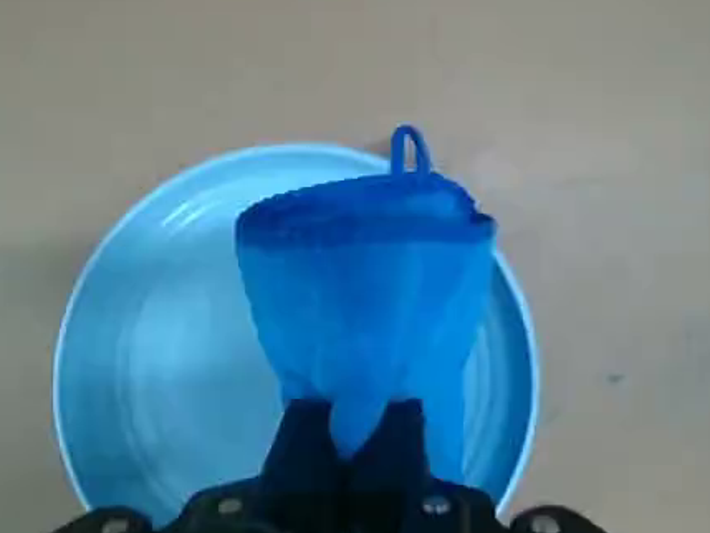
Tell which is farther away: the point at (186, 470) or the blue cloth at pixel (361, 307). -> Farther: the point at (186, 470)
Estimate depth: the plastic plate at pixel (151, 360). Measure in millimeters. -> Looks like 289 mm.
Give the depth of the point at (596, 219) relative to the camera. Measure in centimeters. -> The depth is 28.9 cm.
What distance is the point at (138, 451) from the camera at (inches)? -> It's roughly 11.3 in from the lens.
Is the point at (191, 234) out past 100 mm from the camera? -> yep
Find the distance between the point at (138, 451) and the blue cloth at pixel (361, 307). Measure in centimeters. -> I'd say 18.9 cm.
